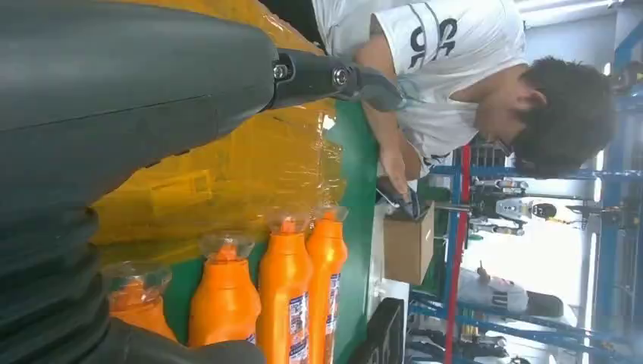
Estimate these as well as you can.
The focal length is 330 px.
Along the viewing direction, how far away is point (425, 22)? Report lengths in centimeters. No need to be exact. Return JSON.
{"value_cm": 69}
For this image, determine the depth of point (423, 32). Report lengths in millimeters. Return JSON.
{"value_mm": 691}
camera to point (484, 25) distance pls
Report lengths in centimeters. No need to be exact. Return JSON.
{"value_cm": 70}
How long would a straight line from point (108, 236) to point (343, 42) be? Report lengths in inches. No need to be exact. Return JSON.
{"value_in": 27}
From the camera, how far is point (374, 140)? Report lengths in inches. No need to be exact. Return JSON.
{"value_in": 36}
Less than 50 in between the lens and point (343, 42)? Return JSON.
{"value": true}
